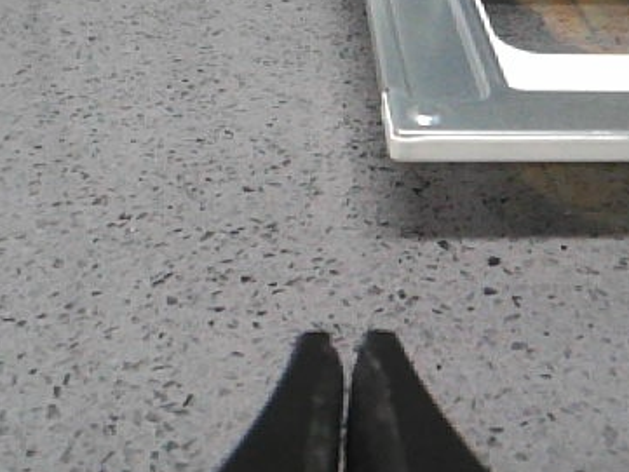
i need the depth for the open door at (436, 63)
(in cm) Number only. 20.4
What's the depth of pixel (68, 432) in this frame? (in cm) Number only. 17.4
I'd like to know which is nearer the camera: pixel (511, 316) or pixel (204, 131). pixel (511, 316)
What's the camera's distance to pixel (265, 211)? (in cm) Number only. 22.3
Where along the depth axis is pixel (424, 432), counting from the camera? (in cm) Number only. 8.8
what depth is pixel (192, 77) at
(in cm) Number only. 27.7
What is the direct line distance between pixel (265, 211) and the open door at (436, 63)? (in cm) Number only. 5.8
